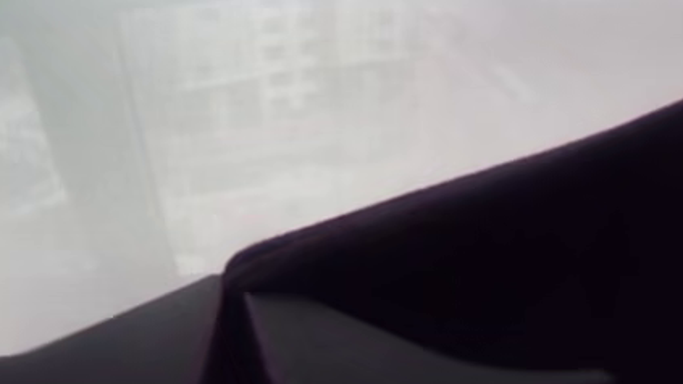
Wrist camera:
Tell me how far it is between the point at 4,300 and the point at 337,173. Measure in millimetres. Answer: 367 mm
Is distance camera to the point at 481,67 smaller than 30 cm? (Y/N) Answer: N
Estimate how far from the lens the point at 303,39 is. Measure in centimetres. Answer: 41.9 cm
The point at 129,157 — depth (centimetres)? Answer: 44.3 cm
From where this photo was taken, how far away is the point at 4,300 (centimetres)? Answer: 49.6 cm
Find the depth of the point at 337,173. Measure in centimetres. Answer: 50.9 cm
